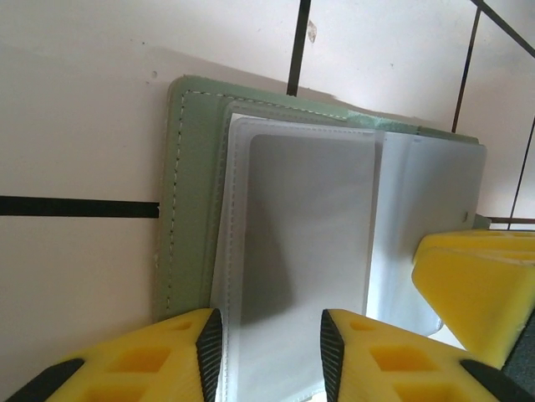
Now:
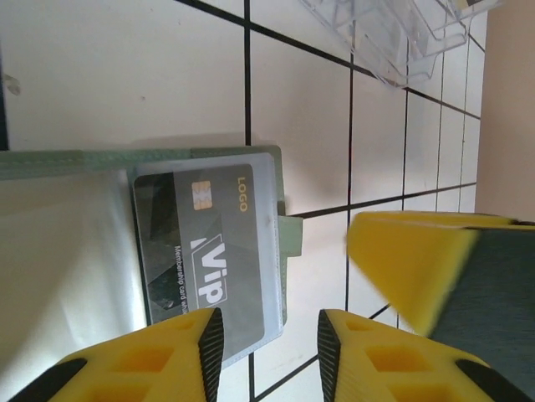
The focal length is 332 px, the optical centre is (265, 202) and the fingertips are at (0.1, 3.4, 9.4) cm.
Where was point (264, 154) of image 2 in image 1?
[476, 147]
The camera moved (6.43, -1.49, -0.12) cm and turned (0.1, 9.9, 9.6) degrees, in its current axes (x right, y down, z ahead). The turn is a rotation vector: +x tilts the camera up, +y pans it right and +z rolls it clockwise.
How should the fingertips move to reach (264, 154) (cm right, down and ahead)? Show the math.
Match in image 1: (476, 147)
Lens distortion: small
With the camera's turn undone = (476, 147) rotated by (-0.1, -9.9, -9.6) degrees = (392, 125)
Disparity in x = 392 - 264 = 128 px
Pixels from centre = 392 - 265 = 127 px
Depth = (focal length * move right - pixels from centre * move ahead) / disparity = (332 * 6.43 - 127 * (-0.12)) / 128 = (2134.76 - (-15.24)) / 128 = 2150 / 128 = 16.8 cm
Right of the camera = (x - centre x) * depth / focal length = (264 - 265) * 16.8 / 332 = -0.1 cm
Down from the camera = (y - centre y) * depth / focal length = (154 - 202) * 16.8 / 332 = -2.4 cm
From the fingertips = (right, down, depth) - fingertips = (-0.1, -2.4, 16.8) - (0.1, 3.4, 9.4) = (-0.2, -5.8, 7.4) cm
Is that point where the fingertips would close? no
